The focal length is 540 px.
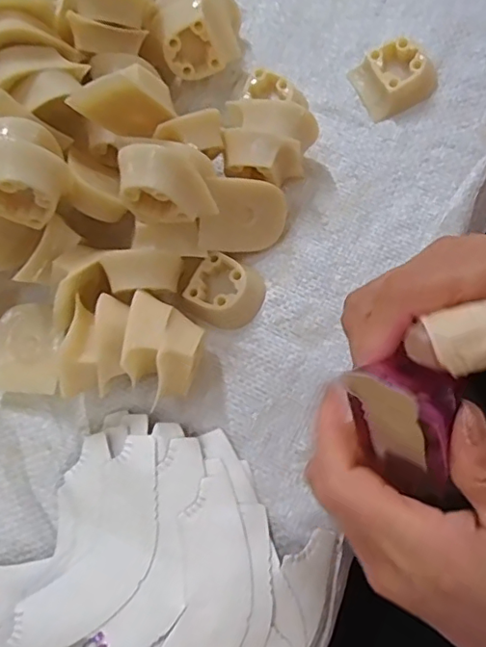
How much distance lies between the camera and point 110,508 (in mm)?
274

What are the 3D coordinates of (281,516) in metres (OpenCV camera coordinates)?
(0.020, 0.097, 0.267)

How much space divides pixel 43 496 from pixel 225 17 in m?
0.28

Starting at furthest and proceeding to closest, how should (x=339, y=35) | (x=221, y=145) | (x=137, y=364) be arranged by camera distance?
1. (x=339, y=35)
2. (x=221, y=145)
3. (x=137, y=364)

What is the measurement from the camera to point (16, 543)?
292 millimetres

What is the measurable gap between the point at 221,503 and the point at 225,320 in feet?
0.31

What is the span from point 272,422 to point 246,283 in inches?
2.93

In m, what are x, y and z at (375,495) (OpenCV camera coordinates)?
(0.045, 0.058, 0.176)

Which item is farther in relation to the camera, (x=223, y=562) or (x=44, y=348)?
(x=44, y=348)

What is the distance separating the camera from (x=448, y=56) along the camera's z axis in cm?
30.7

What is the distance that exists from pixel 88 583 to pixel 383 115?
0.959ft

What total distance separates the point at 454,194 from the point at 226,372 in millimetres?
161

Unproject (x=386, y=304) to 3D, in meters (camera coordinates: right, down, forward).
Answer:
(0.052, -0.007, 0.186)

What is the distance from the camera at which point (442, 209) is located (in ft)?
0.94

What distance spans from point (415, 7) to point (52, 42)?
0.21 m

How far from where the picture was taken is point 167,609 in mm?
255

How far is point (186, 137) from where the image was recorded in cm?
26.4

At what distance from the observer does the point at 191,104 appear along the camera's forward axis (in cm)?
33.3

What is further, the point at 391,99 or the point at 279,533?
the point at 391,99

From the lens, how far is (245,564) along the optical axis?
10.06 inches

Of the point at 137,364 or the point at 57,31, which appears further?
the point at 57,31

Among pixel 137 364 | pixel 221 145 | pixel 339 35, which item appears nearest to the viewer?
pixel 137 364

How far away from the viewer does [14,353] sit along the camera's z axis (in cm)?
29.9
